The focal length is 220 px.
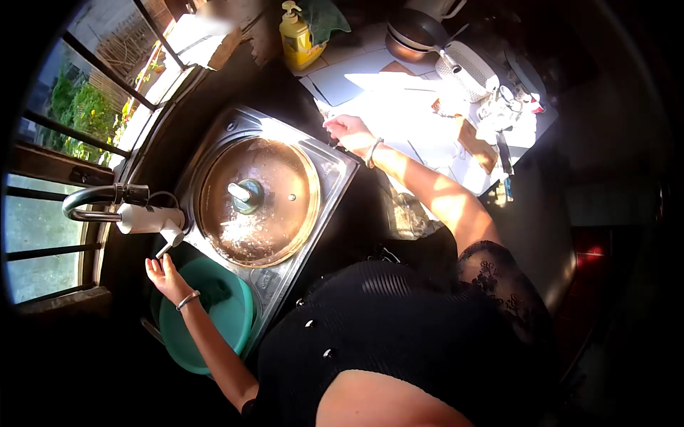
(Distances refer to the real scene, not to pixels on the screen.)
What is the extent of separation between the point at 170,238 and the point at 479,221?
0.58m

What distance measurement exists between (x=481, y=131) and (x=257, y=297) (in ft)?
2.85

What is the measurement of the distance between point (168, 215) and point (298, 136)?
365mm

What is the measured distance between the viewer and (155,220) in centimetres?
34.3

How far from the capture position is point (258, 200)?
1.473 feet

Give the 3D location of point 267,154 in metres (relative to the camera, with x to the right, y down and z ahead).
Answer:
(-0.177, -0.167, 0.488)

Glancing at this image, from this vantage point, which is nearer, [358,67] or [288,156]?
[288,156]

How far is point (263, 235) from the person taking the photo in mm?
460

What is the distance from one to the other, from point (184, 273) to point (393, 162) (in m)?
0.71

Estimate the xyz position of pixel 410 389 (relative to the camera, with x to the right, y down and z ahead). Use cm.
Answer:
(5.3, 12.8, 12.6)

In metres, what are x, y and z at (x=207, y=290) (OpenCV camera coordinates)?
(-0.431, 0.217, 0.587)

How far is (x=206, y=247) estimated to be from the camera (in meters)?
0.47

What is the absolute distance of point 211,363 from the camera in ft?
0.88

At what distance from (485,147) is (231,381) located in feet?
2.97

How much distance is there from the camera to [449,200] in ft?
1.03

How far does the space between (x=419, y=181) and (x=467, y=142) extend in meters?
0.41

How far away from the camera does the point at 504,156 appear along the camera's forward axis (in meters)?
0.62

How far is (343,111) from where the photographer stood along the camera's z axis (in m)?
0.55

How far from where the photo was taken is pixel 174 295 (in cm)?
28.1
